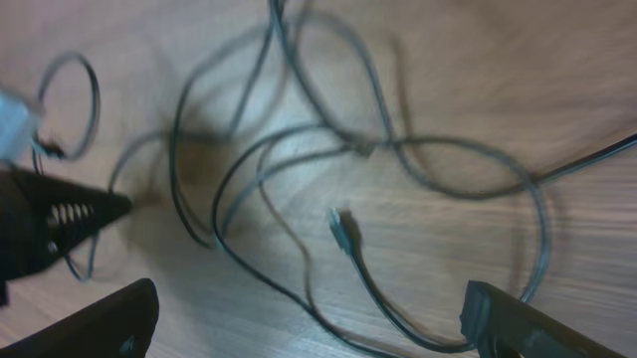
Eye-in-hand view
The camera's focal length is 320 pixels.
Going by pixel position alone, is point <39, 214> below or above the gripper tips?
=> Above.
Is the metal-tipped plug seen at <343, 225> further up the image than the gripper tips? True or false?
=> True.
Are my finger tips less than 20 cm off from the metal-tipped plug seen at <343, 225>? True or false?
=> True.
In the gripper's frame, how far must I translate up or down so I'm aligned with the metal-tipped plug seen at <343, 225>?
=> 3.0 cm down.
